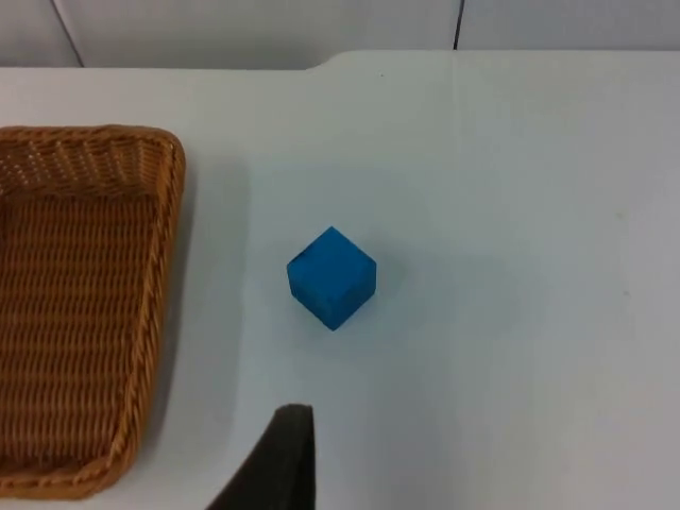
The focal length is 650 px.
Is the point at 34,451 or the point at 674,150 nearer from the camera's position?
the point at 34,451

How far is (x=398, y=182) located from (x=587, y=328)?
0.201 m

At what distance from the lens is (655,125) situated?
23.75 inches

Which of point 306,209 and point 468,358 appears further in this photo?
point 306,209

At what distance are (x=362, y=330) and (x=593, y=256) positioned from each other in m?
0.202

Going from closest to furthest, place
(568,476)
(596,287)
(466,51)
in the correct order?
1. (568,476)
2. (596,287)
3. (466,51)

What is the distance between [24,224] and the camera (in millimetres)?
559

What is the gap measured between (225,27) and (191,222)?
0.220 m

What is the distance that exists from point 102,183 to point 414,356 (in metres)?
0.307

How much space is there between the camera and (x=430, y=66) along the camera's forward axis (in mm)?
648

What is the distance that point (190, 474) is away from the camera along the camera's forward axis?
0.465 metres

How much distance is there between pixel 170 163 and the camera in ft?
1.698

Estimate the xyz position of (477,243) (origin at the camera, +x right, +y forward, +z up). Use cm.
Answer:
(11.7, 54.8, 2.5)

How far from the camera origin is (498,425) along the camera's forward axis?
0.474 meters

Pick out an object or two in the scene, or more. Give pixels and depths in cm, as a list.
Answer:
- blue cube (332, 276): 48.1 cm
- basket (150, 267): 47.6 cm

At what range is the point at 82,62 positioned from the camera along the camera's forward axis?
2.294 ft

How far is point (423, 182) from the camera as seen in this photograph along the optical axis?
1.904ft

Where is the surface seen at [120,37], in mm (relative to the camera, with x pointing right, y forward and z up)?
(-223, 669, 242)
